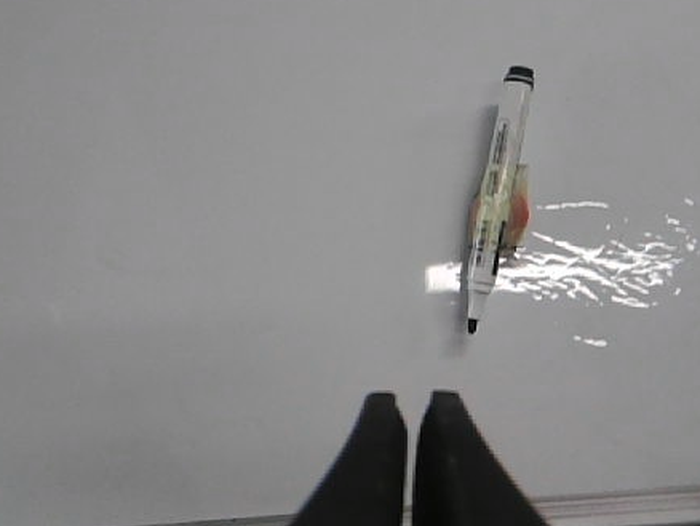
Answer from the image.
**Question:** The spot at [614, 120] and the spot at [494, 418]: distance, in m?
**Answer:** 0.168 m

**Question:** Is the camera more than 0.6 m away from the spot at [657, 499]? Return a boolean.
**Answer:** false

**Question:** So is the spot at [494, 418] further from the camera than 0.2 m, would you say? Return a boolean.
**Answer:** true

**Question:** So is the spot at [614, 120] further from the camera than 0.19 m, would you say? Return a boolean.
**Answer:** true

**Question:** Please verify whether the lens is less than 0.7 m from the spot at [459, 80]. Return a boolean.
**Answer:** true

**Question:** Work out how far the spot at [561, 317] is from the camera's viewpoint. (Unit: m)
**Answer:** 0.400 m

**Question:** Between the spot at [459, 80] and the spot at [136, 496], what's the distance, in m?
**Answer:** 0.264 m

